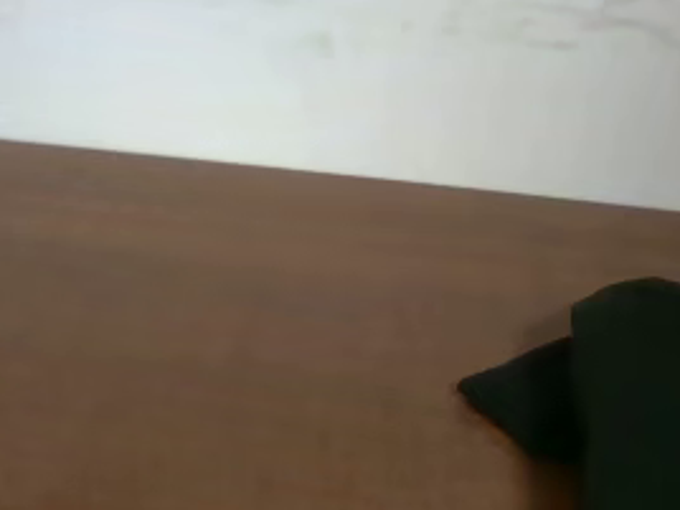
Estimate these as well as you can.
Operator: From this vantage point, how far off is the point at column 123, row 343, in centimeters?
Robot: 42.6
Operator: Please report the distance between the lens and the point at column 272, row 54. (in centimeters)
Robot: 60.0
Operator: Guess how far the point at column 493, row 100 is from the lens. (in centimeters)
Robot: 59.7
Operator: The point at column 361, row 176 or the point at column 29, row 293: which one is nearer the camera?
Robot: point at column 29, row 293
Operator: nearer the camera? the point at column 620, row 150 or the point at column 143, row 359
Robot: point at column 143, row 359
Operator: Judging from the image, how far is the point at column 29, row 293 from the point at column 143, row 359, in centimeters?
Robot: 9.3
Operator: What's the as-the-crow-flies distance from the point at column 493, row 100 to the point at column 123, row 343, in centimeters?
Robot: 32.3
